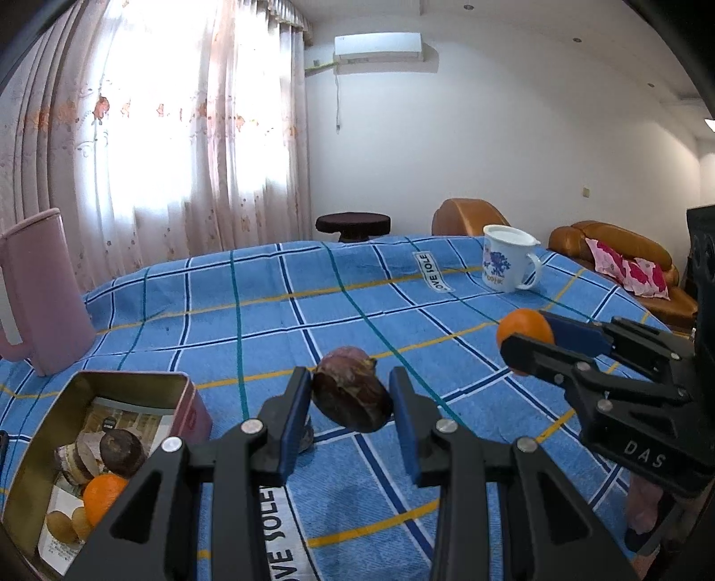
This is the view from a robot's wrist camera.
the dark brown wrinkled fruit at [351, 400] distance from lens	4.0 in
the surface at [481, 323] compared to the surface at [461, 157], nearer	the surface at [481, 323]
the surface at [377, 227] observed depth	81.0 in
